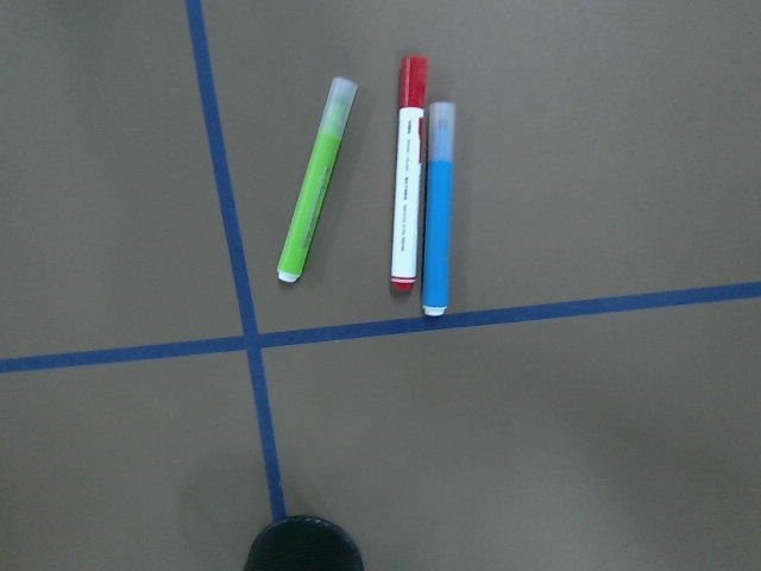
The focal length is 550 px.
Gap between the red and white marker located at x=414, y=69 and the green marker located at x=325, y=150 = 29 mm
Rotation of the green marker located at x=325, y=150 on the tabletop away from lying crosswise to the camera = 73°
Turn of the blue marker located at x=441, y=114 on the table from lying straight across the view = 88°
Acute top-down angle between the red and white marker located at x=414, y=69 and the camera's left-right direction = 87°
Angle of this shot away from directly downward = 7°
